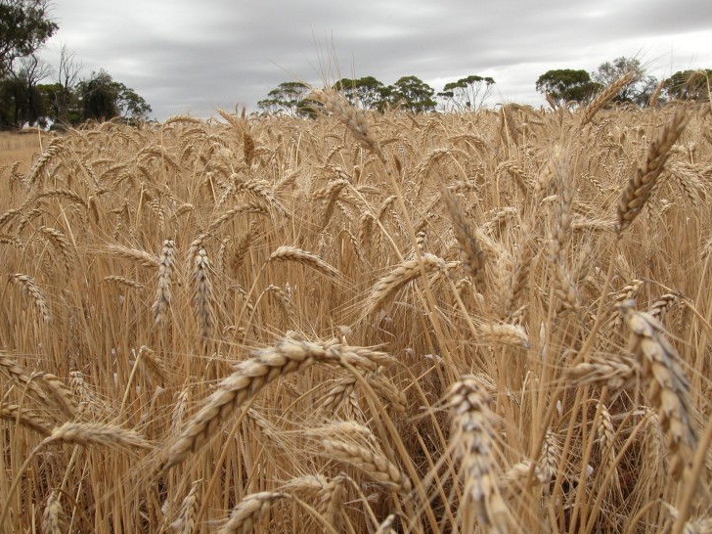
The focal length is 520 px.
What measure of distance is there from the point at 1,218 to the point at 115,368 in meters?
1.28

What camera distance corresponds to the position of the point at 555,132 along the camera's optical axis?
6.10 feet

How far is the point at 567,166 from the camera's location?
1.25 meters

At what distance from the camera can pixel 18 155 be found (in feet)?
46.9

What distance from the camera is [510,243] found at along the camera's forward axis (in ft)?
5.00

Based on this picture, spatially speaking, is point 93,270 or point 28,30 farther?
point 28,30

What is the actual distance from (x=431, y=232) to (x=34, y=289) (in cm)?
183

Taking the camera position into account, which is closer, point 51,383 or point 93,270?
point 51,383

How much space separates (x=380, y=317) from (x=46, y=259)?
8.08 ft

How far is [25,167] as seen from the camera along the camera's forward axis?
799 cm

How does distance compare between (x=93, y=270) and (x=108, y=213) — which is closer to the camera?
(x=93, y=270)

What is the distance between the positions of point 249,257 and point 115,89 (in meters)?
50.9

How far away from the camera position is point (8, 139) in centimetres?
2227

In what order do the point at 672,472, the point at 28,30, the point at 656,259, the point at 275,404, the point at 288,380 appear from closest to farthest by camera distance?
the point at 672,472
the point at 275,404
the point at 288,380
the point at 656,259
the point at 28,30

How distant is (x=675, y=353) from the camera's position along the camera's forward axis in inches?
24.3

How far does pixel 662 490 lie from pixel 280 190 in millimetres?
1901

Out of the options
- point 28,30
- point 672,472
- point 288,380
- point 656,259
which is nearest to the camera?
point 672,472

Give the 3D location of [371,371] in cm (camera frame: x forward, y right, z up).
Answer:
(112, 3, -22)

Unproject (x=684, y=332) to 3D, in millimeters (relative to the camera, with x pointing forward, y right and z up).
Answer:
(1984, 1233, -244)

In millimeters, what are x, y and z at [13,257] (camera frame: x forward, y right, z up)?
(3706, -2465, 68)

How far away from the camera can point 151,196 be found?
3718 millimetres

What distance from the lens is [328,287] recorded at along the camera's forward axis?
2.44 meters

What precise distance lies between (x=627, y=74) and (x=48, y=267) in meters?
3.47
